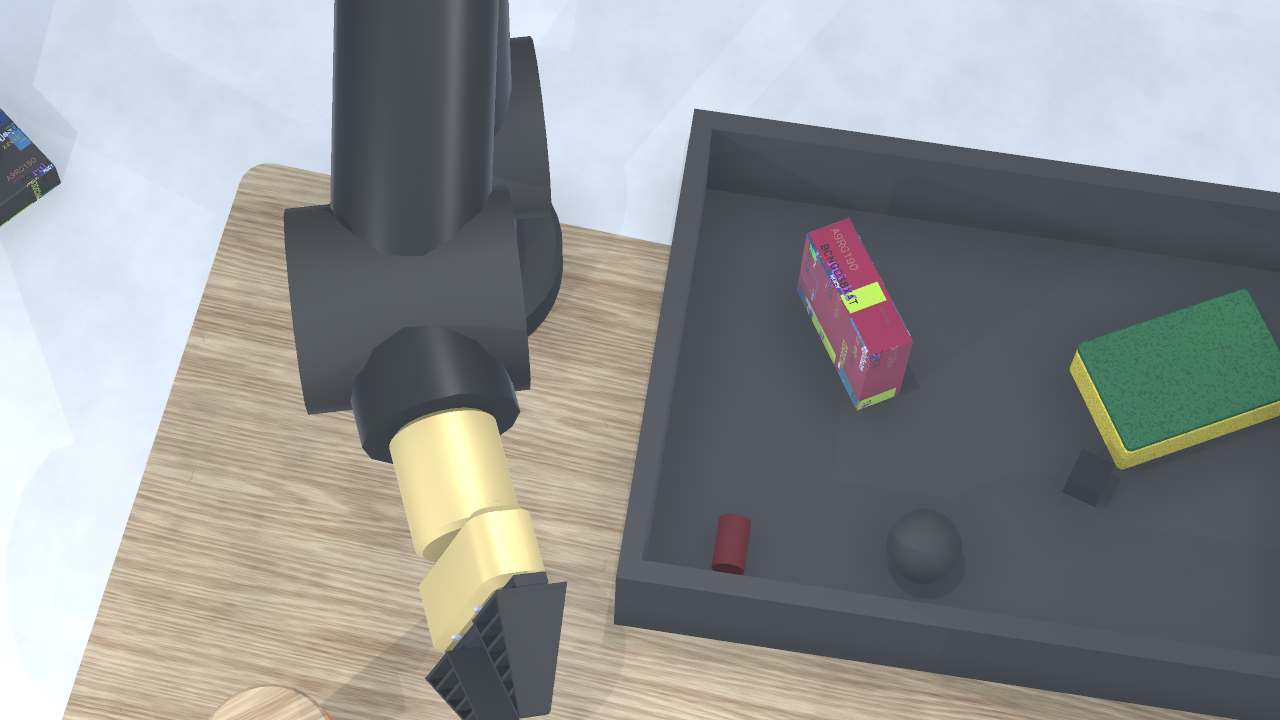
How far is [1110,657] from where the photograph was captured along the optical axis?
1413 mm

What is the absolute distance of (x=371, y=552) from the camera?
150.1 cm

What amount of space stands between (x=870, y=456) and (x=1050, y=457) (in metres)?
0.106

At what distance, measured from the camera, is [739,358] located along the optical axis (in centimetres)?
155.7

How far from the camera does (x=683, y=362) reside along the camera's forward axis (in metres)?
1.555

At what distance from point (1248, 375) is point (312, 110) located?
592 mm

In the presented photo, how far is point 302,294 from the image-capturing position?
3.969 feet

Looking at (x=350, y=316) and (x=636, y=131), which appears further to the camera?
(x=636, y=131)

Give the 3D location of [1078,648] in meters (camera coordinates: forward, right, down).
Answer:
(1.408, 0.236, 0.156)

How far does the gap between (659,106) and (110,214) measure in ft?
1.132

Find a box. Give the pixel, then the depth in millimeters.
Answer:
[853, 314], 1487 millimeters

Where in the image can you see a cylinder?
(731, 544)

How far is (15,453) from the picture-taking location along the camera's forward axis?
4.995 feet

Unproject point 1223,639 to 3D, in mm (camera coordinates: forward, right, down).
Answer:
(1487, 332, 159)

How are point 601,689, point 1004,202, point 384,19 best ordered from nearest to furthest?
point 384,19, point 601,689, point 1004,202

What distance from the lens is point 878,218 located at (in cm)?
160.0

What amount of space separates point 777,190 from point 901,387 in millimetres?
146

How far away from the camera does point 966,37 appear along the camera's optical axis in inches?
65.42

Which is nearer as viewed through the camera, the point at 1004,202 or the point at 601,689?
the point at 601,689
